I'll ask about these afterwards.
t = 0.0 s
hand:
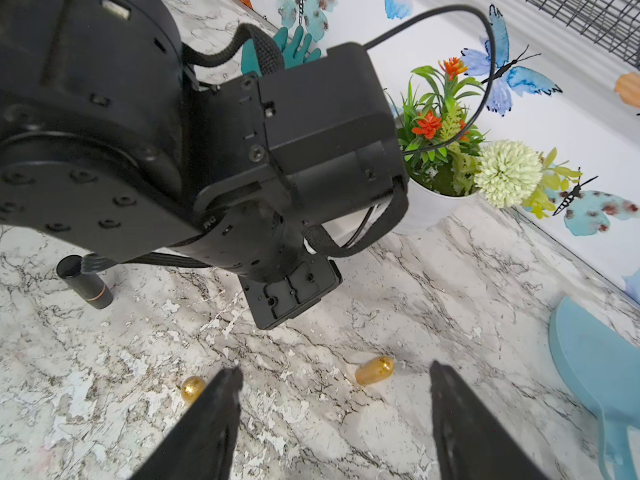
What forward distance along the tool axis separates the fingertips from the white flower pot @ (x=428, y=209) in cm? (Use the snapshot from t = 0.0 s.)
Looking down the gripper's axis, the fingertips are behind the white flower pot @ (x=428, y=209) by 26.7 cm.
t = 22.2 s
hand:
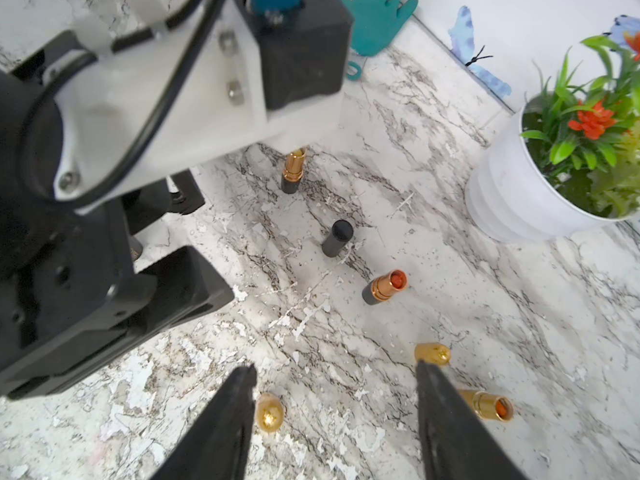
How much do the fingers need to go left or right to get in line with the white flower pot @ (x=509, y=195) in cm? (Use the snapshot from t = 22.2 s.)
The lateral move that lines the hand up with the white flower pot @ (x=509, y=195) is 16.9 cm to the right.
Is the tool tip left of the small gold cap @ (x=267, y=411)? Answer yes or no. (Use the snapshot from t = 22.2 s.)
No
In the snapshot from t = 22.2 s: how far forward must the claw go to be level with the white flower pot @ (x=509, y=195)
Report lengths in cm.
The gripper's remaining advance to be level with the white flower pot @ (x=509, y=195) is 21.5 cm.
